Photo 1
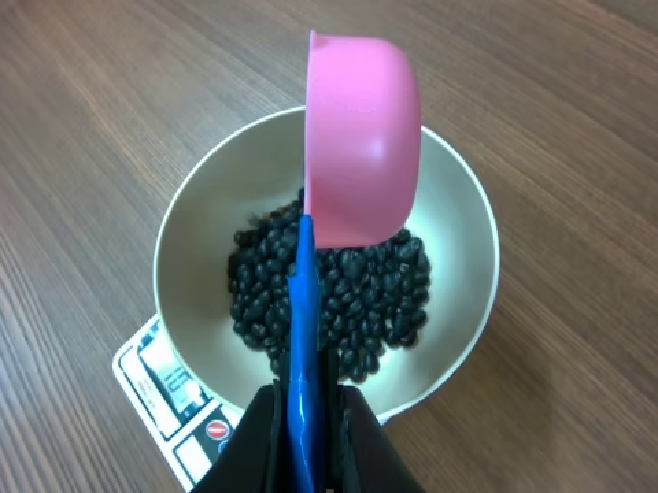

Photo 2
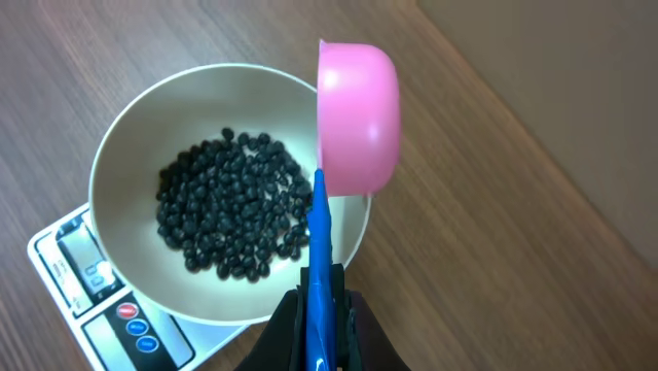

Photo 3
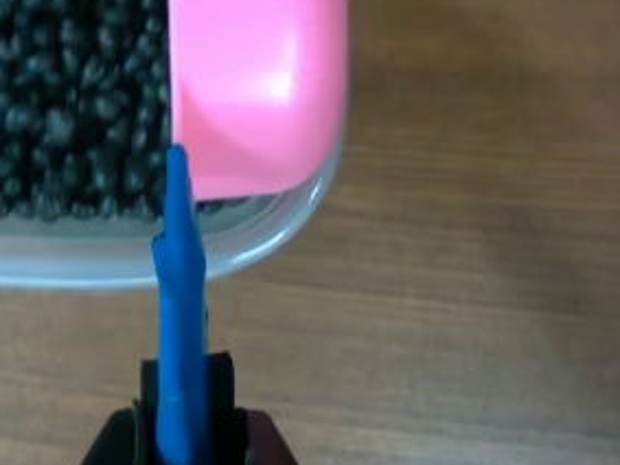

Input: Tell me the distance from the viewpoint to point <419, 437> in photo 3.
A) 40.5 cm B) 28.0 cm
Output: B
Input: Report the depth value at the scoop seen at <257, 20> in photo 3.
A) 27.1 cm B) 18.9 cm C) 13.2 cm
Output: C
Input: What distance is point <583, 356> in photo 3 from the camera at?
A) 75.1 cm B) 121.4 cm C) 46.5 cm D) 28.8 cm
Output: D
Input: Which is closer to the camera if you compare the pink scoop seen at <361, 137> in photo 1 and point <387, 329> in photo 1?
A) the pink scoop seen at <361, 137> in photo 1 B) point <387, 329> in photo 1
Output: A
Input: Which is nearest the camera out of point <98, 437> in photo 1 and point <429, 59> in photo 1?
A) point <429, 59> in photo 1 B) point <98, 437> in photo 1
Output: B
